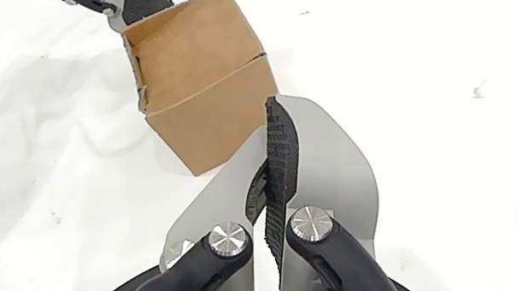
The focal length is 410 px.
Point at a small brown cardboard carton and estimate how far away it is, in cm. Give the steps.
Location: (202, 70)
Opposite edges: (142, 111), (263, 50)
Apparent size = √((263 − 142)² + (111 − 50)²) = 136 px
Physical size ≈ 8.3 cm
Depth = focal length × physical size ÷ apparent size = 410 × 8.3 ÷ 136 = 25.0 cm
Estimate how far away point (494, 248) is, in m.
0.22
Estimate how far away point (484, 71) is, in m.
0.28
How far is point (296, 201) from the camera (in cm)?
9.5
